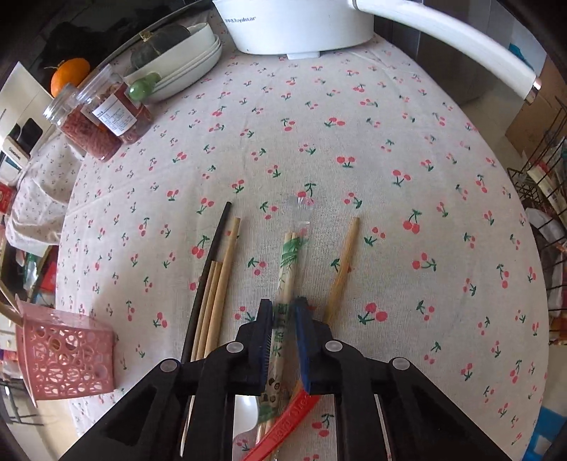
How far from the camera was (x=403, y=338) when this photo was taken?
108 mm

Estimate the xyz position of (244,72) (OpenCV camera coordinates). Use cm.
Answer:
(-5.3, -23.1, 21.2)

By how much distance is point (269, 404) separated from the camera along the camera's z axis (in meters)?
0.106

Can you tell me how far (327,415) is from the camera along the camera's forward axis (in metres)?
0.102

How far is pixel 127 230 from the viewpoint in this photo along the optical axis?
17.5 cm

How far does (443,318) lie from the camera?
4.10 inches

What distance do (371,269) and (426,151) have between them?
0.112m

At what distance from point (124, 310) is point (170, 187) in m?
0.121

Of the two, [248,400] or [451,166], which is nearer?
[248,400]

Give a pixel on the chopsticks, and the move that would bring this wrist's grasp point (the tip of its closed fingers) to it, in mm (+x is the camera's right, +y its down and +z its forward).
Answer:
[212,283], offset (-49, -14, 8)

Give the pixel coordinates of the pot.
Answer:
(294, 24)

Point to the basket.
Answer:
[66, 348]

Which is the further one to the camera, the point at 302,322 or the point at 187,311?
the point at 187,311

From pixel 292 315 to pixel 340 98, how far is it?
19.5 cm

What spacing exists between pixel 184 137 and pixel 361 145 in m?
0.177

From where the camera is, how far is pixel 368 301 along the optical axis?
119 millimetres

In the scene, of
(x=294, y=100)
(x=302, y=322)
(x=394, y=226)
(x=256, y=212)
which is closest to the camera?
(x=302, y=322)

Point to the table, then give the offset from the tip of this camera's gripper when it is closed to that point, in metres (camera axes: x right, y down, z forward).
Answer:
(407, 219), offset (0.079, -0.056, -0.002)

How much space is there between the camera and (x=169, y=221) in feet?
0.544

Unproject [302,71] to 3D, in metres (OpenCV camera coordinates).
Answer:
(0.020, -0.207, 0.191)

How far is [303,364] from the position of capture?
0.076 meters
